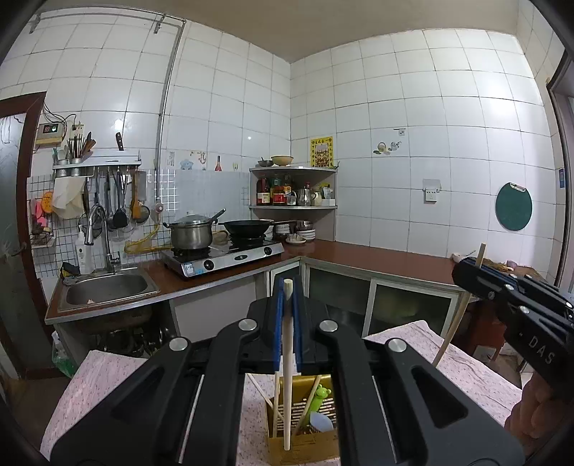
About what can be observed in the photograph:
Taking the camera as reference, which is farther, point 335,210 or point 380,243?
point 335,210

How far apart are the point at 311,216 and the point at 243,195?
66.5 cm

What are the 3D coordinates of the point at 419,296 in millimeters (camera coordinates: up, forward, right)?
(-364, 1018, 725)

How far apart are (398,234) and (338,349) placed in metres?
1.730

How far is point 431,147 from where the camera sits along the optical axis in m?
1.304

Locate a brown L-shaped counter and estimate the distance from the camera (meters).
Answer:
(377, 256), 1.438 meters

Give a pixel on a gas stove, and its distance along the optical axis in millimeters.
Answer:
(222,256), 1125 millimeters

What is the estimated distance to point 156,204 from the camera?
3.982 ft

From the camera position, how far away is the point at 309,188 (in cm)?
192.7

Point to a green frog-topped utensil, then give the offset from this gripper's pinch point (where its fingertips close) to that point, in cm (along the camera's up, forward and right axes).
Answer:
(320, 396), offset (-19.7, 11.1, 4.7)

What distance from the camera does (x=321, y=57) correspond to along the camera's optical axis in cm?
176.2

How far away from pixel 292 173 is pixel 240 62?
1.176m

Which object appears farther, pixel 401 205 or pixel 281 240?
pixel 281 240

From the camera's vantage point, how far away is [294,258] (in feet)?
4.774

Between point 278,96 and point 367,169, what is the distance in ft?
3.848

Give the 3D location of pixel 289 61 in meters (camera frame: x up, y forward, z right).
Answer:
(1.903, 1.981, 0.031)

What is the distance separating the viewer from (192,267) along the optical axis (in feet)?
3.226

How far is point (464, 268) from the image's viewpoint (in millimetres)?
119

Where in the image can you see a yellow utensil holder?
(305, 446)

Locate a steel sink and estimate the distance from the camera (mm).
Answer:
[108,289], 765 mm

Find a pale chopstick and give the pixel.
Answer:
(287, 376)

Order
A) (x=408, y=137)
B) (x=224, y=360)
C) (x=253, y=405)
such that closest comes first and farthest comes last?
(x=224, y=360) → (x=253, y=405) → (x=408, y=137)

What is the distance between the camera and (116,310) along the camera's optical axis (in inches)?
24.99
